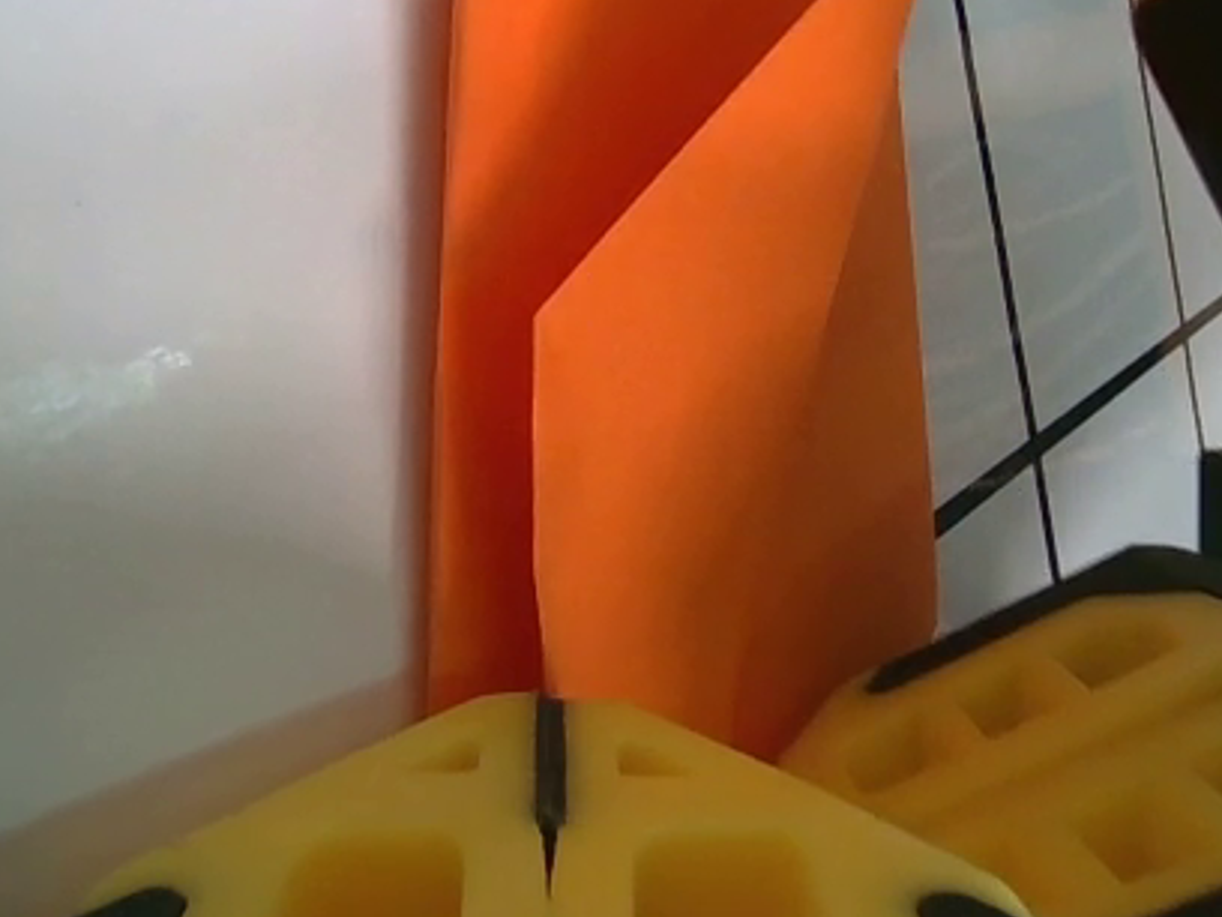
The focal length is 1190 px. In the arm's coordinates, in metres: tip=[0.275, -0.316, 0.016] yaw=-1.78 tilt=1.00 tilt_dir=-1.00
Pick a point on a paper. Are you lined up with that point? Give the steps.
Paper: at (693, 292)
Going straight down, the gripper lands at: (464, 744)
Gap right in the picture ≈ 0.017 m
Gap up in the picture ≈ 0.039 m
Picture right, in the arm's axes = (cos(yaw), sin(yaw)) = (cos(-1.78), sin(-1.78)) = (-0.208, -0.978)
Picture up, in the arm's axes = (-sin(yaw), cos(yaw)) = (0.978, -0.208)
Move = gap right × picture right + gap up × picture up = 0.017 × (-0.208, -0.978) + 0.039 × (0.978, -0.208) = (0.035, -0.025) m
Target = tip + move = (0.275, -0.316) + (0.035, -0.025) = (0.310, -0.341) m
Distance to move = √(0.035² + (-0.025)²) = 0.043 m
Lined up (within 0.02 m)? 0.043 ≥ 0.02, so no
